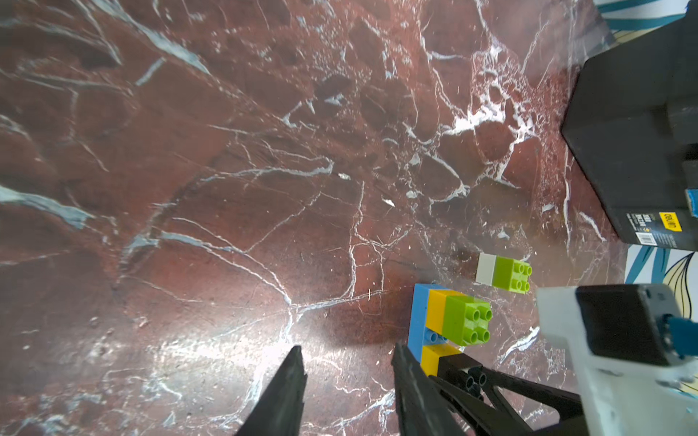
How far are you from the long light-blue brick at (418, 325)? Measure from the fingertips. (Unit: centimetres) Round it. -> approx. 16 cm
Left/right offset of the yellow brick at (436, 308) with respect to the end effector (centimetres)? Round it. -> right 8 cm
How far must the jaws travel forward to reach the level of the yellow brick at (436, 308) (centimetres)? Round it. -> approx. 10 cm
